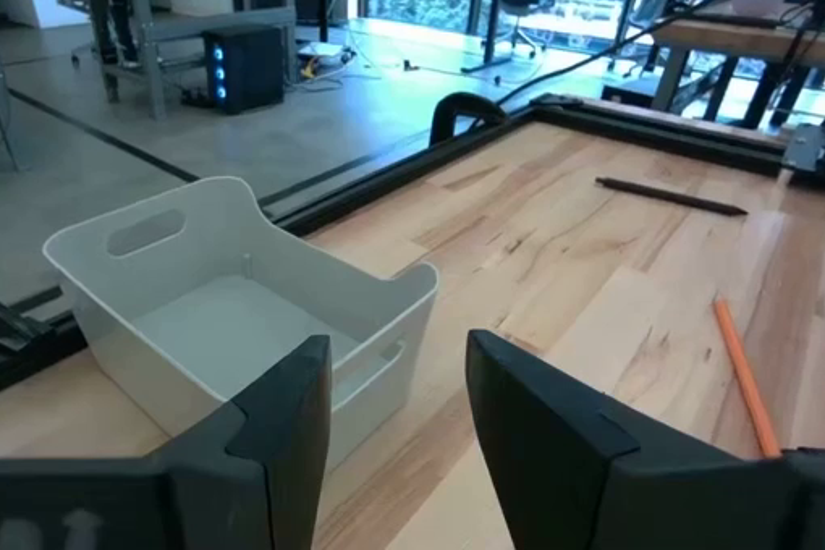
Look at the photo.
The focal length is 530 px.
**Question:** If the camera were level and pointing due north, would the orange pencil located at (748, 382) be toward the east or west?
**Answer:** East.

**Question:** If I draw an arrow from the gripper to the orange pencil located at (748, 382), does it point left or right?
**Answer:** Right.

